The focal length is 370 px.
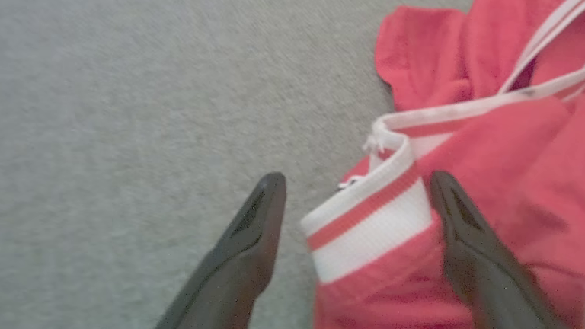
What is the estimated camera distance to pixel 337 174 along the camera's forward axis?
0.493 ft

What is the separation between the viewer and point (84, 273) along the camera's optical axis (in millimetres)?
125

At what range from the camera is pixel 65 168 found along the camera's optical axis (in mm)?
144

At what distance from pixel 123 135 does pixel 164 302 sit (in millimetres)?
67

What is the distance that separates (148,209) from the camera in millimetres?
138

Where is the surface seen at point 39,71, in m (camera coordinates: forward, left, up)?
(0.169, 0.104, 0.039)

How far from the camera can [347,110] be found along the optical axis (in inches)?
6.67

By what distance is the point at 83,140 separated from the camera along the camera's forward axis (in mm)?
151

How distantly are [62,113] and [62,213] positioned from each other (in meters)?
0.044

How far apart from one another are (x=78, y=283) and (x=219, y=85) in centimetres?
9.1

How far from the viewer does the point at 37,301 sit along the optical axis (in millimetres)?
120

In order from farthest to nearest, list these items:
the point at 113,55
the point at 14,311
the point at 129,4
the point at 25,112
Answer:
1. the point at 129,4
2. the point at 113,55
3. the point at 25,112
4. the point at 14,311

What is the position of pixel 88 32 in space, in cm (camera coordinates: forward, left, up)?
(18.6, 9.3, 6.1)

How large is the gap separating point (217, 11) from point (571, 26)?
0.169m

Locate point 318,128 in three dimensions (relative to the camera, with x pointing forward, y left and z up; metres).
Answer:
(0.162, -0.011, 0.016)

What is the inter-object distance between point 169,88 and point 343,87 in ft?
0.253

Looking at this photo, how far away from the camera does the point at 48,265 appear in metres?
0.126

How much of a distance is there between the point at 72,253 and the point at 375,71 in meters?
0.145

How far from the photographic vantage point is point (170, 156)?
0.490ft

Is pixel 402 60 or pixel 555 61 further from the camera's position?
pixel 402 60

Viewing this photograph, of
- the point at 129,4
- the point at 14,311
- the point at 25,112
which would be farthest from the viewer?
the point at 129,4

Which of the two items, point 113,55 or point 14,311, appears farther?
point 113,55

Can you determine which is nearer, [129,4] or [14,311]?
[14,311]
